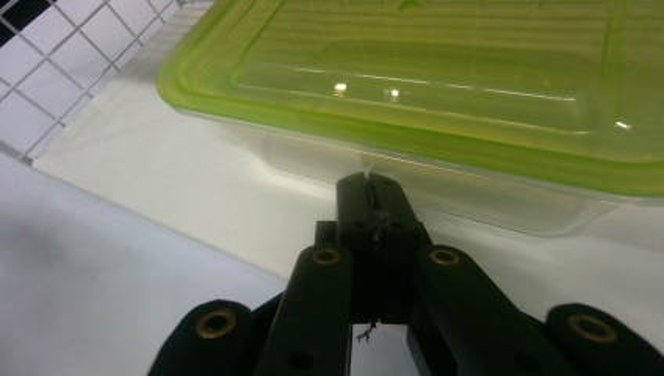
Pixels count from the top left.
Operator: How much distance lies between the spot at pixel (353, 238) and the spot at pixel (146, 68), point to point? In centimeters, please. Round it. Reply in plain English.
Robot: 21 cm
Operator: How far would I have to move to get from the spot at pixel (564, 96) to the spot at pixel (202, 141) in a straight line? In centimeters, please. Round it. Reply in plain English.
Robot: Somewhere around 16 cm.
Operator: Distance between the spot at pixel (77, 55) and the spot at pixel (456, 259) please
In centimeters, please. Round it. Reply in plain English.
Robot: Looks like 34 cm.
Operator: quick check: the spot at pixel (564, 96) or the spot at pixel (456, 259) closer to cam? Reply in plain English.
Robot: The spot at pixel (456, 259) sits closer.
Operator: What is the distance between the camera and the spot at pixel (93, 295)? In centimeters, please. Round it. Reply in plain English.
Robot: About 15 cm from the camera.
Operator: the depth at the spot at pixel (353, 238)? In centimeters, please. Round it. Reply in plain English.
Robot: It's 8 cm away.
Operator: Give the depth of the spot at pixel (202, 141) relative to the camera. In centimeters, please. Round it. Reply in plain English.
Robot: Looks like 17 cm.
Operator: From the viewpoint of this shot, is the spot at pixel (77, 55) under 56 cm away?
Robot: Yes.
